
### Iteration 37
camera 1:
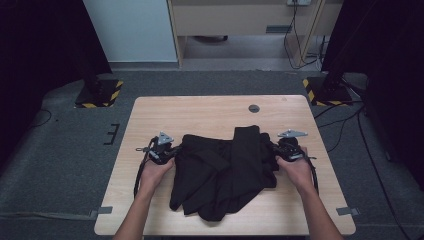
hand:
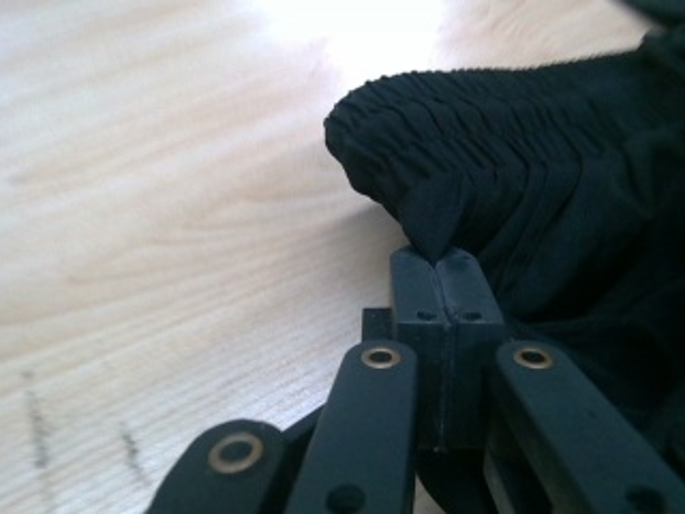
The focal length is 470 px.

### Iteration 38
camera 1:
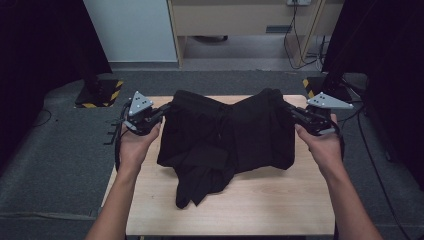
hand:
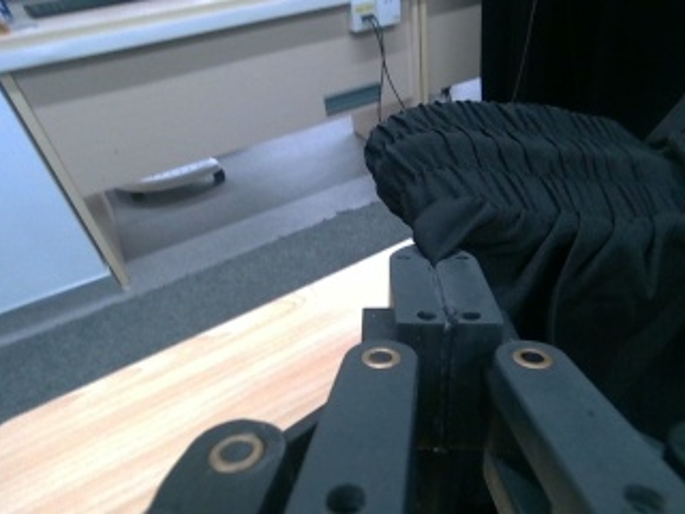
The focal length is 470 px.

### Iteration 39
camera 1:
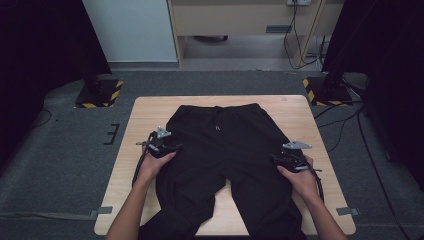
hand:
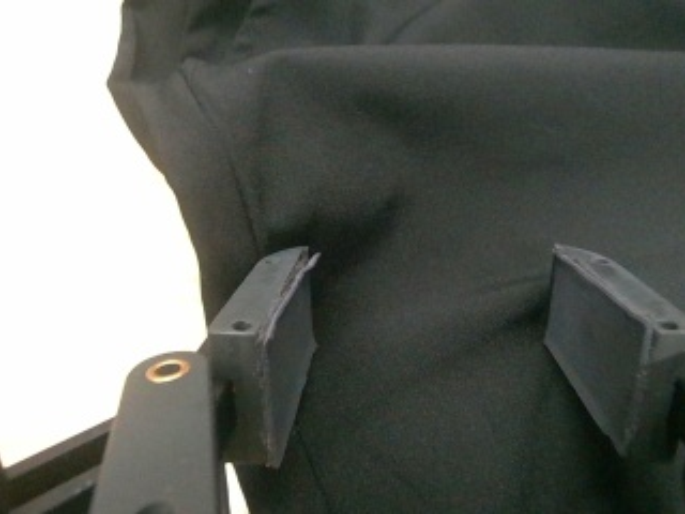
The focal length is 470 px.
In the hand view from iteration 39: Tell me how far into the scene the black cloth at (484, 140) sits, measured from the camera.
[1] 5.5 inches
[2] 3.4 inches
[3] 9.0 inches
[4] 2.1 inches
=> [1] 5.5 inches
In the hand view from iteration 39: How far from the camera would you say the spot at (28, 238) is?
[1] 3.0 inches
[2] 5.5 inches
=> [2] 5.5 inches
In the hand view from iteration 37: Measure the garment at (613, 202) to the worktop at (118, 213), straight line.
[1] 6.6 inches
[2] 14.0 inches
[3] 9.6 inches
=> [1] 6.6 inches
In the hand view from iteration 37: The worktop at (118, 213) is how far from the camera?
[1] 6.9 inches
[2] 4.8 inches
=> [1] 6.9 inches
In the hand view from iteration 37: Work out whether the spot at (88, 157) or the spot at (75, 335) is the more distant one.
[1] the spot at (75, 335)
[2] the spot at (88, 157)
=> [2] the spot at (88, 157)
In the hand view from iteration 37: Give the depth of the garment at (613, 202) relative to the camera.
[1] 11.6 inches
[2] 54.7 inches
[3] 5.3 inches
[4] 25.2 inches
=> [3] 5.3 inches
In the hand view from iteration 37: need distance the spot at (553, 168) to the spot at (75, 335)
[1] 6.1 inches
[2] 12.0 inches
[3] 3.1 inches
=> [1] 6.1 inches
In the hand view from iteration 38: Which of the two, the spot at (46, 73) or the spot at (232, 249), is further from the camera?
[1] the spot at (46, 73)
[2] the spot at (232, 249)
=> [2] the spot at (232, 249)
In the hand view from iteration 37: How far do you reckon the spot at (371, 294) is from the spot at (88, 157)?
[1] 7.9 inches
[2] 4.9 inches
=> [2] 4.9 inches
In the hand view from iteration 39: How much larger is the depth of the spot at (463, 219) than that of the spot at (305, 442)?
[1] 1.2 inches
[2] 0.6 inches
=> [1] 1.2 inches
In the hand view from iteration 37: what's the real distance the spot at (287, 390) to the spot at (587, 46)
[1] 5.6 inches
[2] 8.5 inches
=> [2] 8.5 inches
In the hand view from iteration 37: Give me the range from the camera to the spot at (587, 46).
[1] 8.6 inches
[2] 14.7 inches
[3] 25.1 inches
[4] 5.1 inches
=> [1] 8.6 inches
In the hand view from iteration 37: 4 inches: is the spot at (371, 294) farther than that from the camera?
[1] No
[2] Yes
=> [2] Yes
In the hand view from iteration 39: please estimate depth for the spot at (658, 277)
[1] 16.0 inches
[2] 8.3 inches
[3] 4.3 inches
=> [3] 4.3 inches
